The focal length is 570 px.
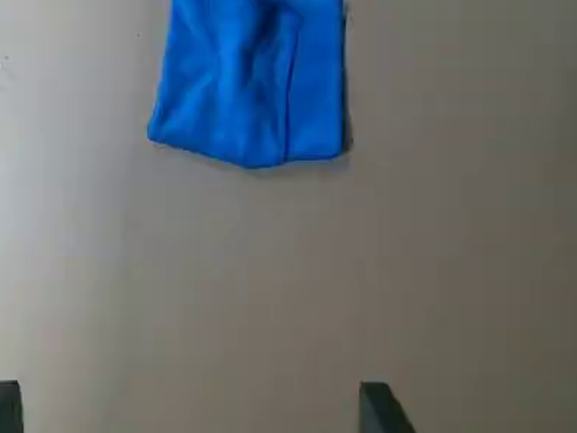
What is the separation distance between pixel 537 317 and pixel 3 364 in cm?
51.4

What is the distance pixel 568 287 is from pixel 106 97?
459mm

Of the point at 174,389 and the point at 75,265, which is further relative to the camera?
the point at 174,389

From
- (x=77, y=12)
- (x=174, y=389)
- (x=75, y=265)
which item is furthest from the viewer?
(x=174, y=389)

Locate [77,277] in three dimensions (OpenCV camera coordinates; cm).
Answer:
(-19.7, 5.7, 51.5)

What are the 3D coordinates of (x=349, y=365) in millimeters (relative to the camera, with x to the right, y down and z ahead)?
(57, 144, 567)

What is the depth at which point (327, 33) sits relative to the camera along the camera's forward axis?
475 millimetres

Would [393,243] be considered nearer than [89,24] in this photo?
No

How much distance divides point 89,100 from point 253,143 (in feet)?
0.485

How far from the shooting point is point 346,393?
1.887 ft

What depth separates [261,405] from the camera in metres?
0.570

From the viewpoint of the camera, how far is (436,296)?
1.824 ft

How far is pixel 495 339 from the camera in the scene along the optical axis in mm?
574

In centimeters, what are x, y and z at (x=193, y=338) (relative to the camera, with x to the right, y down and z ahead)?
(-9.1, 11.6, 54.4)

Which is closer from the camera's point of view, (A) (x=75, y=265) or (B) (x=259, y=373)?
(A) (x=75, y=265)

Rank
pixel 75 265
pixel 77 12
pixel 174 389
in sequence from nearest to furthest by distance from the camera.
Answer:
1. pixel 77 12
2. pixel 75 265
3. pixel 174 389

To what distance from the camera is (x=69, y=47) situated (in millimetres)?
460

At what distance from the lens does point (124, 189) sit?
498mm

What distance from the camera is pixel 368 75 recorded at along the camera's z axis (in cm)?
49.3

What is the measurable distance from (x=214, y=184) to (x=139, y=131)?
0.081 metres

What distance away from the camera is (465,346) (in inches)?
22.55

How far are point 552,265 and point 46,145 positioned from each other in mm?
475

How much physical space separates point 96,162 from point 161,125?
0.232 ft
